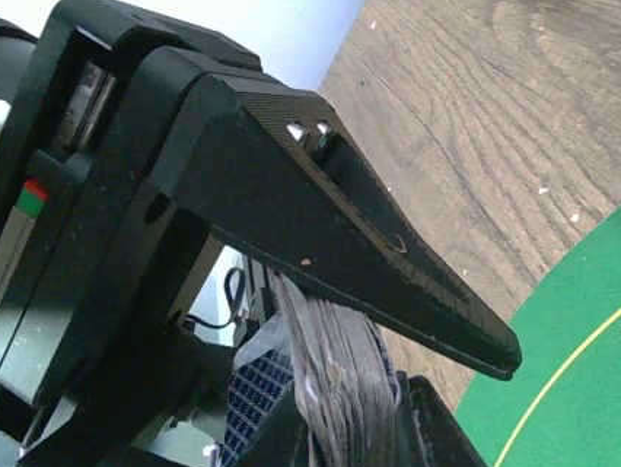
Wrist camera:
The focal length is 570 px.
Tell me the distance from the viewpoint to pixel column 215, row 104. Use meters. 0.090m from the camera.
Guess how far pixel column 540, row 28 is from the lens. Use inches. That's 11.7in.
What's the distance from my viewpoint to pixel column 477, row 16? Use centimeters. About 35.6cm from the camera.
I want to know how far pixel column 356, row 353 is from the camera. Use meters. I'd say 0.092m.
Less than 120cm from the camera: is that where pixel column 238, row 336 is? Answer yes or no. Yes
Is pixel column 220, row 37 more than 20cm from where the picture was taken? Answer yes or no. No
